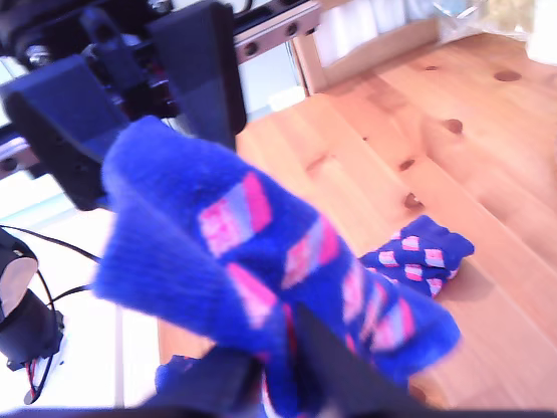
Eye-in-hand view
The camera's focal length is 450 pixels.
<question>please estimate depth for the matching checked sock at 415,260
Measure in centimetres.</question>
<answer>41.7 cm.</answer>
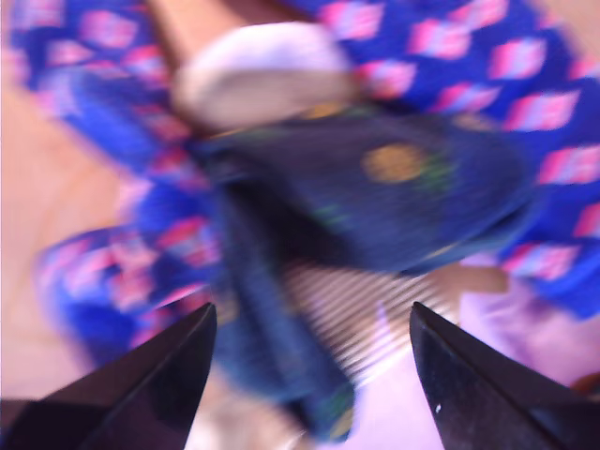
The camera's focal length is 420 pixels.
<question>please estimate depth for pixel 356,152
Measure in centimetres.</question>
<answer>13.5 cm.</answer>
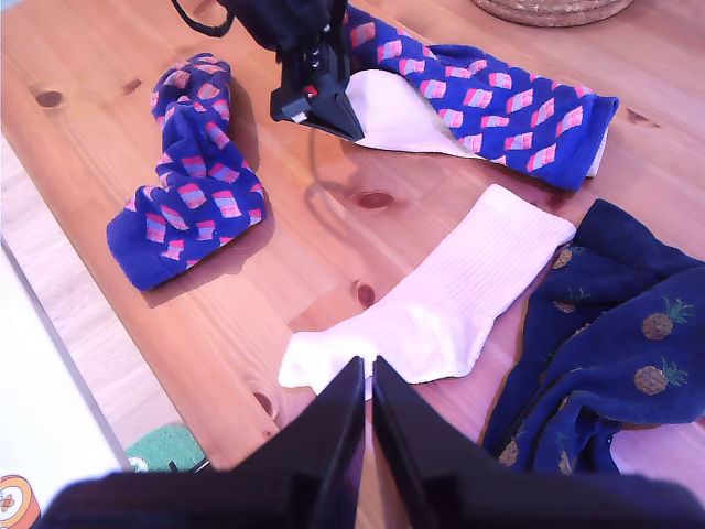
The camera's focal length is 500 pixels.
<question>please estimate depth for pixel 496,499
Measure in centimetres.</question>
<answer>5.4 cm.</answer>
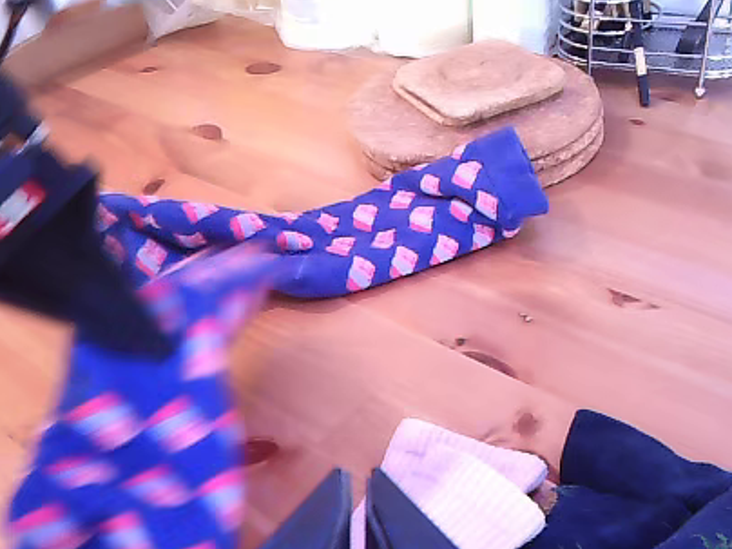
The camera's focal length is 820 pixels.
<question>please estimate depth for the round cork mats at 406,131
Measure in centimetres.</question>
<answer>58.7 cm.</answer>
